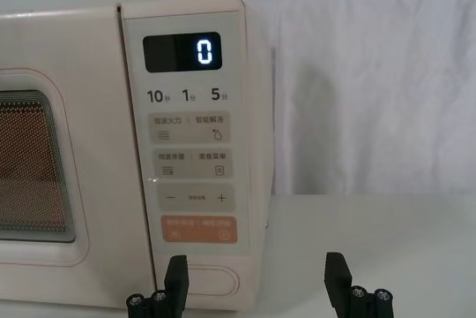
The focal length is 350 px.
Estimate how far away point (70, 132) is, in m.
0.25
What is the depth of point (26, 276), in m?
0.30
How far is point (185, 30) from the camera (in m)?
0.22
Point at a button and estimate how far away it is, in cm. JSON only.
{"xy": [176, 197], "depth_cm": 25.6}
